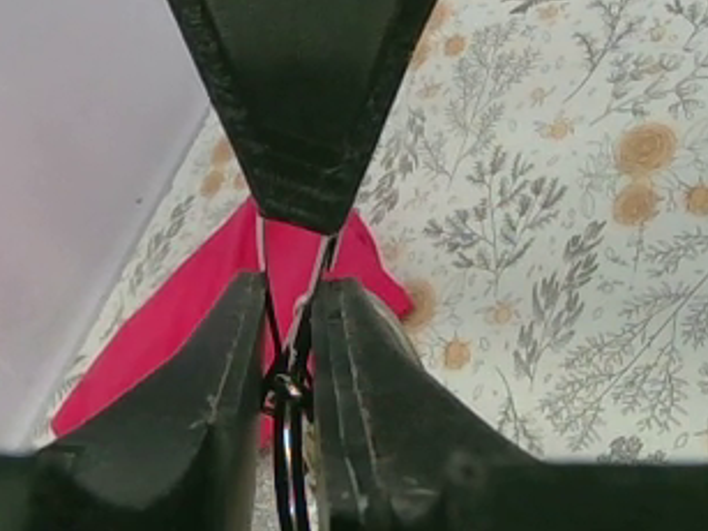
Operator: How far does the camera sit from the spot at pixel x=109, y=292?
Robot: Estimated at 33.0 in.
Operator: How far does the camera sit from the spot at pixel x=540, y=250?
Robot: Estimated at 22.7 in.
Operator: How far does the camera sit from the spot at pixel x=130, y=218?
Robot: Estimated at 34.3 in.
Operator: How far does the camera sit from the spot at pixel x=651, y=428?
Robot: Estimated at 19.1 in.
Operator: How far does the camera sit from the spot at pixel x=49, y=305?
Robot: Estimated at 32.4 in.
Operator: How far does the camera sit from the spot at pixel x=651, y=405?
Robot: Estimated at 19.3 in.
